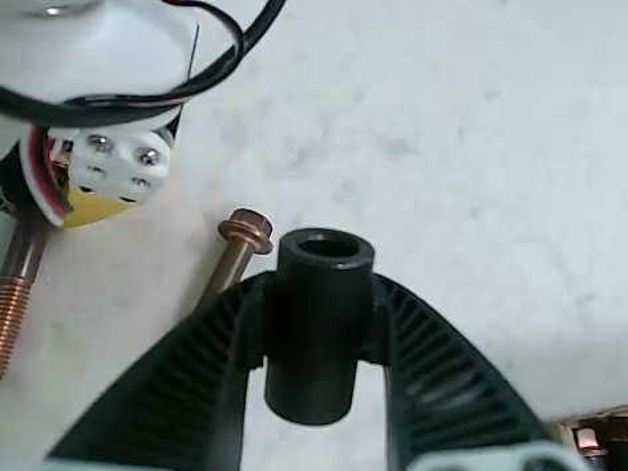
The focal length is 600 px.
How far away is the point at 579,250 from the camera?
0.268m

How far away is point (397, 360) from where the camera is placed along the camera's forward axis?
0.105 m

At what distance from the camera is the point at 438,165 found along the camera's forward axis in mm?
269

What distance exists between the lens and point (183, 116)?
0.817 feet

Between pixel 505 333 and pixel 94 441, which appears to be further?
pixel 505 333

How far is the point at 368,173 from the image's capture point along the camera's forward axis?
25.8 centimetres

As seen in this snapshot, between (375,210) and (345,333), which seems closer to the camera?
(345,333)

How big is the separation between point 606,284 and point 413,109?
11.9cm

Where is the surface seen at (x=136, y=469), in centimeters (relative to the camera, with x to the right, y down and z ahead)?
(-2.4, 3.1, 8.3)

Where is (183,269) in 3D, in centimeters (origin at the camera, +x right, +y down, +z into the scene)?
(-4.7, 1.2, 22.3)

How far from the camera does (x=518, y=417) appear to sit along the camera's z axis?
0.297 ft

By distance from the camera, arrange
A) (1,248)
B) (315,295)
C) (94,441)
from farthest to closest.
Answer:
(1,248) > (315,295) > (94,441)

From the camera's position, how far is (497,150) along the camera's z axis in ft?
0.920

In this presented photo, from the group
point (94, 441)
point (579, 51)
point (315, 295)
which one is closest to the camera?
point (94, 441)

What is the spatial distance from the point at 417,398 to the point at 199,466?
3.4 centimetres

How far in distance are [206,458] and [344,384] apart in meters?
0.049

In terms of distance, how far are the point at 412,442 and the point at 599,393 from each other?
0.189 meters

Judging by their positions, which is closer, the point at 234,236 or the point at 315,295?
the point at 315,295

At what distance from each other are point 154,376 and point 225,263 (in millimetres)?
116

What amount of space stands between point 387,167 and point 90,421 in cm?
19.0

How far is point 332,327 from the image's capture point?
0.403 feet

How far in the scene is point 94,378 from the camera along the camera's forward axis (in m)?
0.201

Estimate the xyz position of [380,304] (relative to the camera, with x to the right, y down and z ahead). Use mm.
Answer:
(14, 14, 124)
